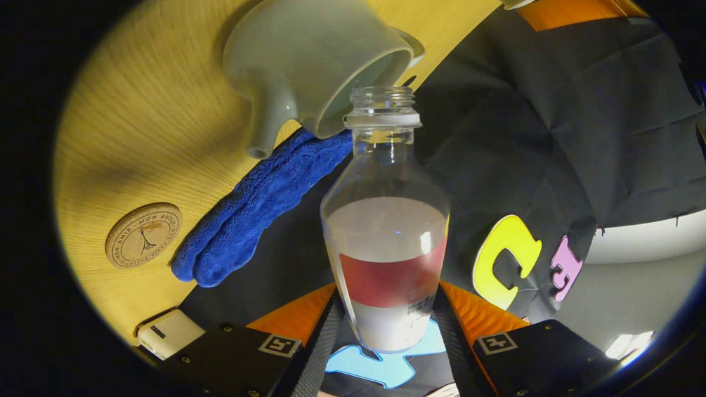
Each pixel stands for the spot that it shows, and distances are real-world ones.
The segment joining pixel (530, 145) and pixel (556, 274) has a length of 62 cm.
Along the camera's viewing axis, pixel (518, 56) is 40 cm out.
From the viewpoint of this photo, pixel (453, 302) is 10 cm away.
